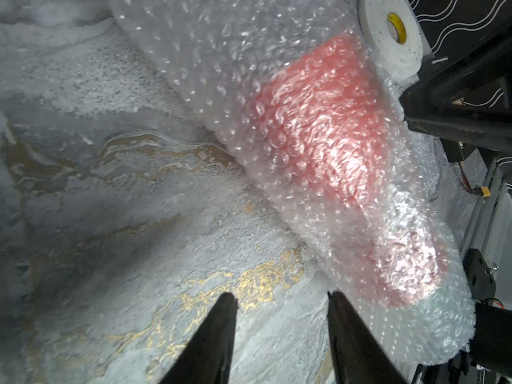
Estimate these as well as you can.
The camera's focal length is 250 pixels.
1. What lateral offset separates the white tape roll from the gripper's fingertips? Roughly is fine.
14 cm right.
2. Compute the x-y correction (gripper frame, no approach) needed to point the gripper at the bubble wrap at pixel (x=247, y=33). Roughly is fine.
2 cm left and 9 cm up.
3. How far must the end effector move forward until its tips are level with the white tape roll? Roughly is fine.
Approximately 31 cm.
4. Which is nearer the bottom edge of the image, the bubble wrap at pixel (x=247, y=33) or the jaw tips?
The jaw tips.
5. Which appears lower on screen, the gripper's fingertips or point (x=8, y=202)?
The gripper's fingertips.
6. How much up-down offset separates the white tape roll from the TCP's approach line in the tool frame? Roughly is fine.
11 cm up.
